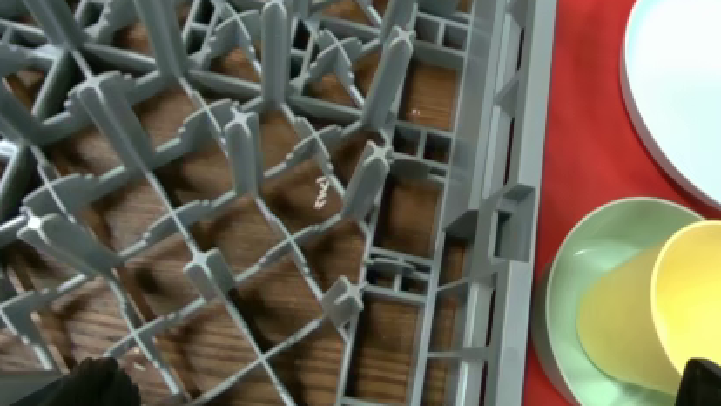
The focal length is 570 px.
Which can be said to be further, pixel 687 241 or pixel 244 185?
pixel 244 185

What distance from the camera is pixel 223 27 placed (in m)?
0.29

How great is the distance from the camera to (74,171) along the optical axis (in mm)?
286

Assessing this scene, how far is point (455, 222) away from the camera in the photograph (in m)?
0.27

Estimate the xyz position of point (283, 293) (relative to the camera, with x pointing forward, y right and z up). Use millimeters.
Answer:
(282, -37, -44)

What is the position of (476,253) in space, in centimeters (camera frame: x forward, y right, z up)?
(24.1, 5.0, -2.2)

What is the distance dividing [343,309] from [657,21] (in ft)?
0.93

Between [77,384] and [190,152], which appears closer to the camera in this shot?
[77,384]

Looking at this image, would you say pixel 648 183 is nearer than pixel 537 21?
No

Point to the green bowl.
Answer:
[561, 321]

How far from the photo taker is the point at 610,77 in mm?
348

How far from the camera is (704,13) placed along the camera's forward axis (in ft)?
1.21

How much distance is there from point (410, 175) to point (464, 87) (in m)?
0.06

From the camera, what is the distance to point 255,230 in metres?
0.29

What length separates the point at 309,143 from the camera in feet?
0.91

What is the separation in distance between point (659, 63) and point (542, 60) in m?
0.18

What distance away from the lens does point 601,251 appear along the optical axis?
30.7 cm

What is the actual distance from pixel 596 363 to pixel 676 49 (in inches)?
8.59
